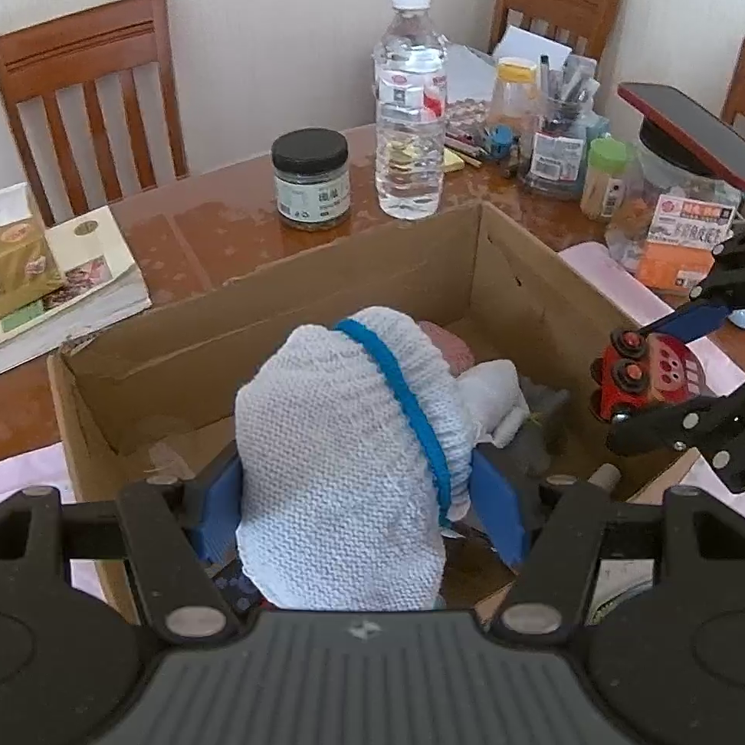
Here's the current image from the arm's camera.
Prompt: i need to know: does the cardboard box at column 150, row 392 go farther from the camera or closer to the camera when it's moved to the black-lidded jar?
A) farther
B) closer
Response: A

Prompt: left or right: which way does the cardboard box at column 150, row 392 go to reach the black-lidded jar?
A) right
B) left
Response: A

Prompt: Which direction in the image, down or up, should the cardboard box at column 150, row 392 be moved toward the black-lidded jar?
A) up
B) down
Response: A

